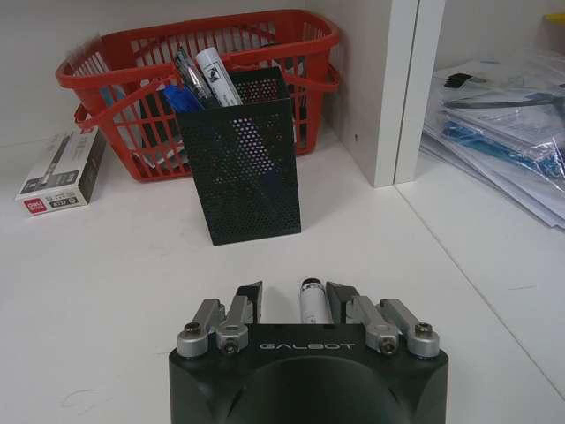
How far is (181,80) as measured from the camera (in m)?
0.275

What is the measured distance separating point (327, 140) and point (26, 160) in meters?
0.370

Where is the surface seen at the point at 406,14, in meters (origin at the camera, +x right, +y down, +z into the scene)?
(0.086, -0.133, 0.228)

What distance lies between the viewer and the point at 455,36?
18.99 inches

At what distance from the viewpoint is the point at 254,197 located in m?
0.251

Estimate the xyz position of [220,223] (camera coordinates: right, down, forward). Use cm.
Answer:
(-4.3, 0.7, 26.2)

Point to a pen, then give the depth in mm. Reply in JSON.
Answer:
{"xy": [311, 304], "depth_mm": 199}

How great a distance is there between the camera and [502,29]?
488 millimetres

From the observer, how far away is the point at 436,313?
0.211 meters

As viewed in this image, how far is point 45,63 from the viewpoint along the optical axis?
0.420m

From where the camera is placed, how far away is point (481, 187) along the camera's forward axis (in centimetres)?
30.1

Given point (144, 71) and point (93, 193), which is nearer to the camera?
point (144, 71)

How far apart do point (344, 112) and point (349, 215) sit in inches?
4.95

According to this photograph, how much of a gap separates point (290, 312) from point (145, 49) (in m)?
0.369

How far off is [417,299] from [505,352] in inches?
2.08

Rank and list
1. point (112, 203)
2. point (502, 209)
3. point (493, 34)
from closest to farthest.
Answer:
1. point (502, 209)
2. point (112, 203)
3. point (493, 34)

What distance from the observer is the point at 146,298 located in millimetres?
241

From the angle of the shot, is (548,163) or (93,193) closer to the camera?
(548,163)
